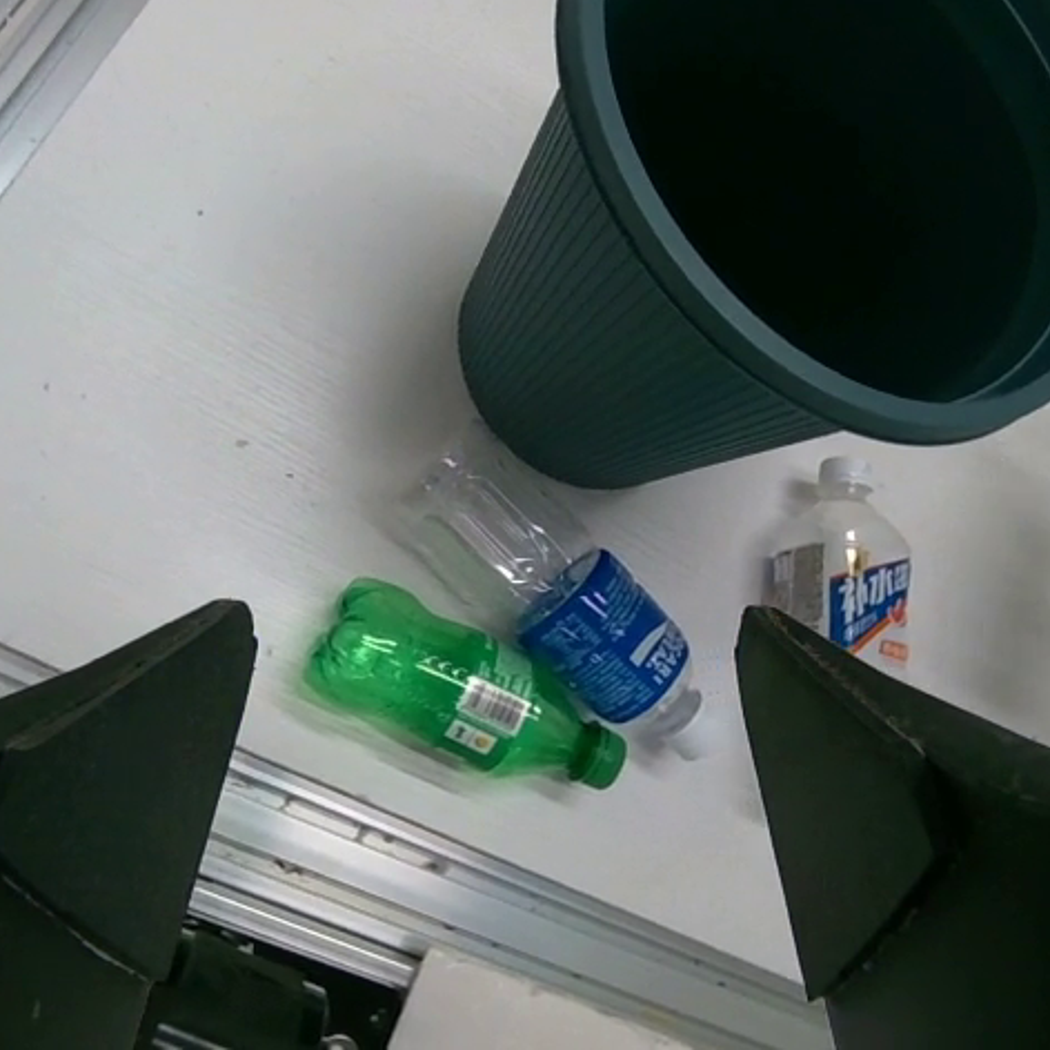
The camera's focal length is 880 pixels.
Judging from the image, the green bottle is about 156 mm long.
